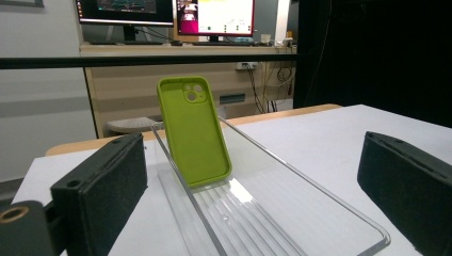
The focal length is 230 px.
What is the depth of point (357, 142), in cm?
44.5
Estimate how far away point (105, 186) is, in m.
0.066
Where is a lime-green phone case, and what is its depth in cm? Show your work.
Pixel: (196, 144)
Edge pixels: (178, 77), (207, 182)
Size in the image = √((207 − 178)² + (182 − 77)²) = 109 px
Real size ≈ 15.2 cm
Distance from the camera = focal length × real size / size in the image = 230 × 15.2 / 109 = 32.1 cm
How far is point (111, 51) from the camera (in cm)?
122.2
